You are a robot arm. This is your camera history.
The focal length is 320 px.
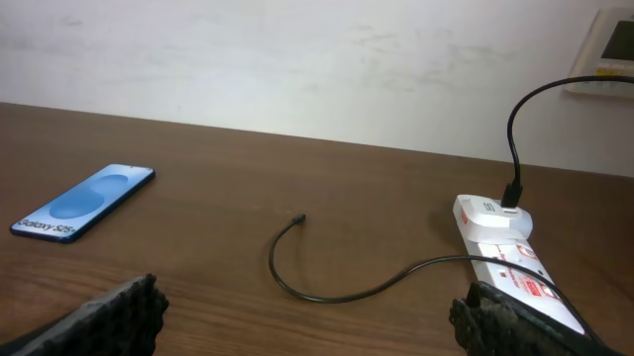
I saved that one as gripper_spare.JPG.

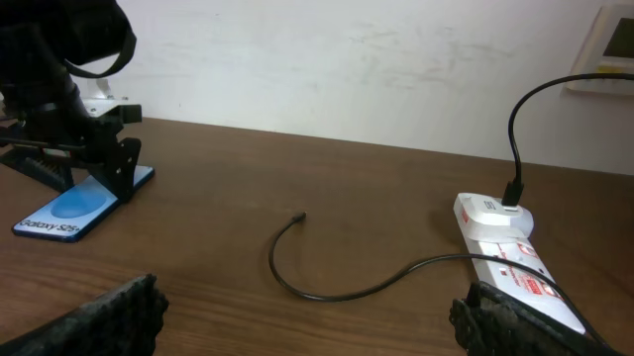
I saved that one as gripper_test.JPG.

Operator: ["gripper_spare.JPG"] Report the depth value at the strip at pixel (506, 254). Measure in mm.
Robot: Approximately 329 millimeters.
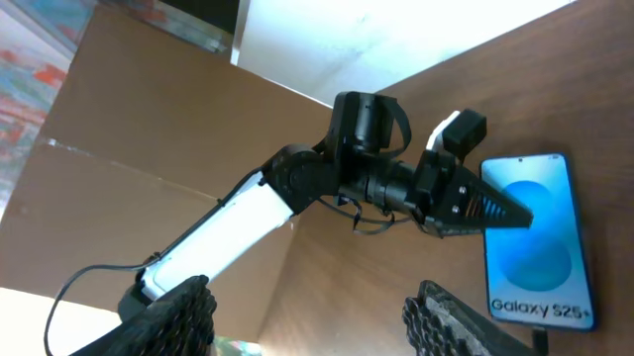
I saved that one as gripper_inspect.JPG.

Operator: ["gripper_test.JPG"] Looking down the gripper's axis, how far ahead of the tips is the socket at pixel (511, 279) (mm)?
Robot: Approximately 162 millimeters.
